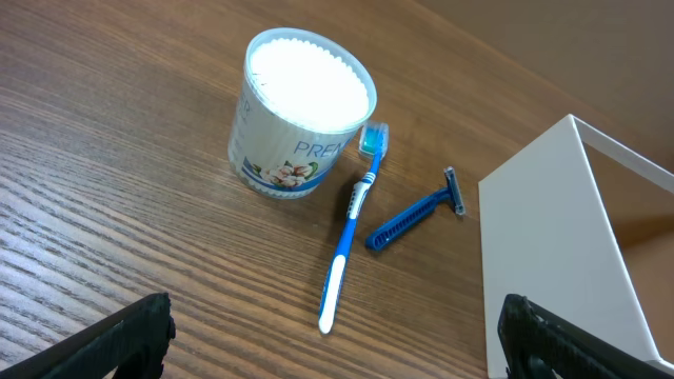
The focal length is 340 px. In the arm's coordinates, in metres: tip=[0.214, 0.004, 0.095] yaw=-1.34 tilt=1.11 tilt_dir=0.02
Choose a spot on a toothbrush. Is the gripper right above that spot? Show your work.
Toothbrush: pixel (373, 146)
Where the gripper would land: (252, 365)
Gap right in the image ≈ 0.077 m
Gap up in the image ≈ 0.175 m
Image right, in the arm's axes = (cos(yaw), sin(yaw)) = (cos(-1.34), sin(-1.34)) = (0.229, -0.973)
Image up, in the arm's axes = (-sin(yaw), cos(yaw)) = (0.973, 0.229)
Move = gap right · image right + gap up · image up = 0.077 · (0.229, -0.973) + 0.175 · (0.973, 0.229) = (0.188, -0.035) m
Goal = tip + move = (0.214, 0.004) + (0.188, -0.035) = (0.402, -0.031) m
Length of the move = √(0.188² + (-0.035)²) = 0.191 m
Lined up (within 0.02 m)? 0.191 ≥ 0.02, so no
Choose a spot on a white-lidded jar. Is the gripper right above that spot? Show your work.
White-lidded jar: pixel (284, 148)
Where the gripper would land: (252, 365)
Gap right in the image ≈ -0.008 m, ignoring height (the point only appears right of the landing spot because of the viewpoint)
Gap up in the image ≈ 0.105 m
Image right, in the arm's axes = (cos(yaw), sin(yaw)) = (cos(-1.34), sin(-1.34)) = (0.229, -0.973)
Image up, in the arm's axes = (-sin(yaw), cos(yaw)) = (0.973, 0.229)
Move = gap right · image right + gap up · image up = -0.008 · (0.229, -0.973) + 0.105 · (0.973, 0.229) = (0.100, 0.032) m
Goal = tip + move = (0.214, 0.004) + (0.100, 0.032) = (0.314, 0.036) m
Length of the move = √(0.100² + 0.032²) = 0.105 m
Lined up (within 0.02 m)? 0.105 ≥ 0.02, so no
